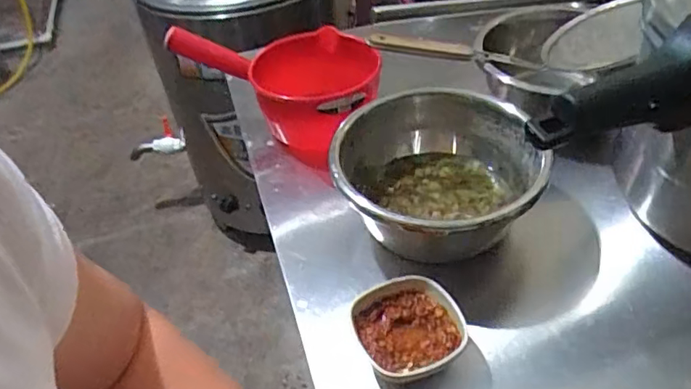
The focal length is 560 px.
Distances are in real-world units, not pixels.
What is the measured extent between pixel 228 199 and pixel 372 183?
104.4cm

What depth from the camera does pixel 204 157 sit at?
159.9cm

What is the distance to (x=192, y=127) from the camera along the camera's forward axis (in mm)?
1510

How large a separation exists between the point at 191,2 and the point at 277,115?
0.535 meters

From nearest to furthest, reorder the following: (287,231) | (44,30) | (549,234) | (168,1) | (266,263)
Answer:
(287,231) < (549,234) < (168,1) < (266,263) < (44,30)

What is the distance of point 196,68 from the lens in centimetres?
127.2

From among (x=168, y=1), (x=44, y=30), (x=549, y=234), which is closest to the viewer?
(x=549, y=234)

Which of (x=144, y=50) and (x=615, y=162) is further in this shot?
(x=144, y=50)

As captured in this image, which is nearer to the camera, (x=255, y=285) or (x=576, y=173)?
(x=576, y=173)

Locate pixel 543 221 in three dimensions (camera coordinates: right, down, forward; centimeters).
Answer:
(26.8, 3.7, 76.1)

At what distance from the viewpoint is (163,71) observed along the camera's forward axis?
55.40 inches

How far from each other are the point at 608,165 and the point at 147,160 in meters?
1.739

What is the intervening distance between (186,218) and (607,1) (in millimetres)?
1375

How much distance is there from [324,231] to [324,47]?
305 millimetres

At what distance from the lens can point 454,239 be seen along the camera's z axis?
56.7 cm

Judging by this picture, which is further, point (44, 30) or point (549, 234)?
point (44, 30)

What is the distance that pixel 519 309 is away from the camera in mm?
696

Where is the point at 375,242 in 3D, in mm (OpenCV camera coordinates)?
(35, 55, 648)

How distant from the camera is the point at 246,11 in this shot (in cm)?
111.8

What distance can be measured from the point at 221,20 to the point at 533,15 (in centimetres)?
62.1

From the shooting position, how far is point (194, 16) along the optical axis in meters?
1.121

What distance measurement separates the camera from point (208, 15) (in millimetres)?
1117

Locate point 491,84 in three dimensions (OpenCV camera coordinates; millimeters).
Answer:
(201, -151, 773)
